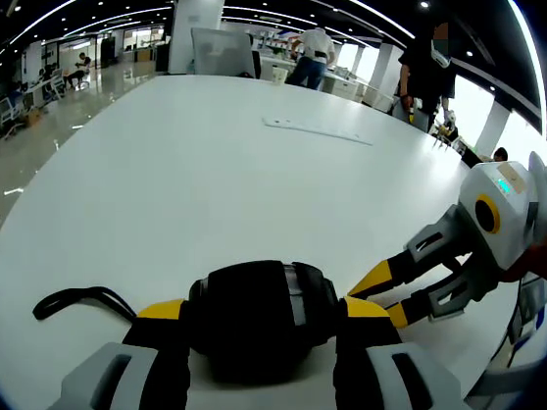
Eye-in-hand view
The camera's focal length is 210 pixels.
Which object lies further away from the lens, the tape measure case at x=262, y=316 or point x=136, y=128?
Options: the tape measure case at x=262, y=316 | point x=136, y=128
point x=136, y=128

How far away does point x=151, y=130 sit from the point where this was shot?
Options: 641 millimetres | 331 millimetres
331 millimetres

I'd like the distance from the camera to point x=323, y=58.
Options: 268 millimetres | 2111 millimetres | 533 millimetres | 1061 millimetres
2111 millimetres

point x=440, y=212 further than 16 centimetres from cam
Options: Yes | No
Yes

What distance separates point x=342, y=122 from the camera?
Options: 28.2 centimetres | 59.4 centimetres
59.4 centimetres

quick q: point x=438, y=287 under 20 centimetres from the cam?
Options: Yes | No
Yes

